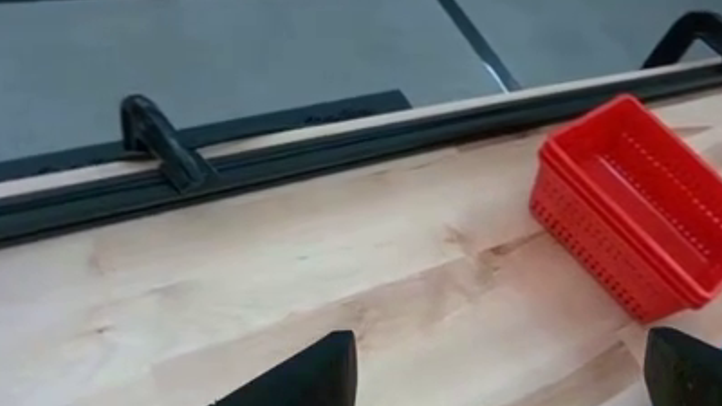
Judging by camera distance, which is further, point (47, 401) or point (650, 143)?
point (650, 143)

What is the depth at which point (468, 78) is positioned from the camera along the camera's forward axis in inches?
75.75

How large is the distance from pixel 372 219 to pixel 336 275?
0.175 ft

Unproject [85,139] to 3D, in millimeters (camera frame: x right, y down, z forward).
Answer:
(-626, -141, 1468)

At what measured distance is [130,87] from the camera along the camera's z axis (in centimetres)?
159.9

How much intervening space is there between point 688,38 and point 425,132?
16.14 inches

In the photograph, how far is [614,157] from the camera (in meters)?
0.471

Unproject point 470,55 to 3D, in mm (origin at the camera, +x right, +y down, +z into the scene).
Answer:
(376, -502, 2006)

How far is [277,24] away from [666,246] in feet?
5.339

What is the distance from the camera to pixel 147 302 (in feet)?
1.128

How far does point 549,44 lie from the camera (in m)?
2.157

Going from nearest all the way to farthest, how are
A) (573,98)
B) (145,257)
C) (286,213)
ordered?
(145,257) < (286,213) < (573,98)

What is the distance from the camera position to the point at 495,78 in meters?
1.958

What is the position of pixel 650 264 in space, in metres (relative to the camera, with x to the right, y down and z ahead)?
(0.191, 0.040, 0.362)

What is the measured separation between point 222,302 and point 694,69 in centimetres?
55.7

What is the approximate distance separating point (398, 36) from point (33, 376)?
1811 millimetres

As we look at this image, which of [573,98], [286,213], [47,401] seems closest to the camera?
[47,401]

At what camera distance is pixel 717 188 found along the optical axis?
414 mm

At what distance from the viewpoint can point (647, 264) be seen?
363 millimetres

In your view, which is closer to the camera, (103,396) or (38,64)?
(103,396)

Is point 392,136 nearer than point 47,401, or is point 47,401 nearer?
point 47,401

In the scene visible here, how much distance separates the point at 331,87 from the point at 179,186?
4.655 ft

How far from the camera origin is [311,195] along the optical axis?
0.413 m
